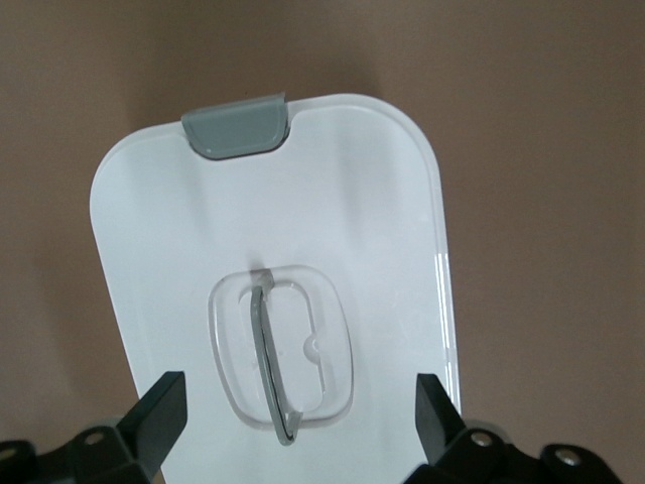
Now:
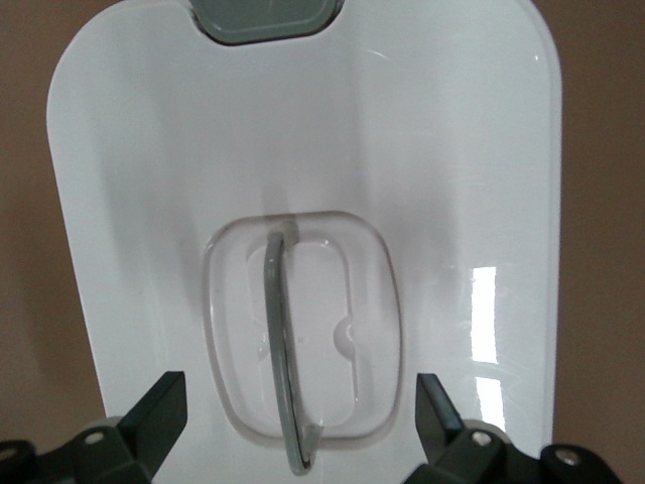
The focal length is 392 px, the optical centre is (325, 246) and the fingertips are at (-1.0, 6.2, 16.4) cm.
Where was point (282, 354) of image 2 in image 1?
[266, 363]
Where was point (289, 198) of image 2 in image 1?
[265, 258]
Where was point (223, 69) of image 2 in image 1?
[212, 176]
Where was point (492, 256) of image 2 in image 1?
[405, 288]
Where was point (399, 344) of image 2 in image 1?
[350, 352]
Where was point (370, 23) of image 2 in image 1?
[308, 143]
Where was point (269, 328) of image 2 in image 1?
[256, 346]
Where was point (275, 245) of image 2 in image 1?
[257, 294]
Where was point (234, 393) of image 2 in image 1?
[237, 394]
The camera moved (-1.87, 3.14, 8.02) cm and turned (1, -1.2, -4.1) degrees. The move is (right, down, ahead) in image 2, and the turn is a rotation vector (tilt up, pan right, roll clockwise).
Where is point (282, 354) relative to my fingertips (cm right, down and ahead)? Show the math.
Same point in image 1: (266, 363)
Lens distortion: small
Without the rotation = (266, 363) rotated by (-1, 1.2, 4.1) degrees = (266, 366)
Disparity in x = 266 - 282 = -16 px
Pixels from centre = 266 - 325 = -59 px
Depth = (focal length · move right - pixels from centre · move ahead) / disparity = (392 · (-1.87) - (-59) · 8.02) / (-16) = (-733.04 - (-473.18)) / (-16) = -259.86 / (-16) = 16.2 cm
Right of the camera = (x - centre x) · depth / focal length = (282 - 325) · 16.2 / 392 = -1.8 cm
Down from the camera = (y - centre y) · depth / focal length = (354 - 246) · 16.2 / 392 = 4.5 cm
From the fingertips = (right, down, depth) - fingertips = (-1.8, 4.5, 16.2) - (-1.0, 6.2, 16.4) = (-0.8, -1.7, -0.2) cm
Would closing now pinch that exact spot? maybe
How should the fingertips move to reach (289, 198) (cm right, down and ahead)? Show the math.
Same point in image 1: (265, 258)
Lens distortion: small
Without the rotation = (265, 258) rotated by (-1, 1.2, 4.1) degrees = (272, 261)
Disparity in y = 261 - 198 = 63 px
Pixels from centre = 261 - 246 = 15 px
Depth = (focal length · move down - pixels from centre · move ahead) / disparity = (392 · 3.14 - 15 · 8.02) / 63 = (1230.88 - 120.3) / 63 = 1110.58 / 63 = 17.6 cm
Right of the camera = (x - centre x) · depth / focal length = (289 - 325) · 17.6 / 392 = -1.6 cm
Down from the camera = (y - centre y) · depth / focal length = (198 - 246) · 17.6 / 392 = -2.2 cm
From the fingertips = (right, down, depth) - fingertips = (-1.6, -2.2, 17.6) - (-1.0, 6.2, 16.4) = (-0.6, -8.4, 1.2) cm
Would closing now pinch that exact spot? no
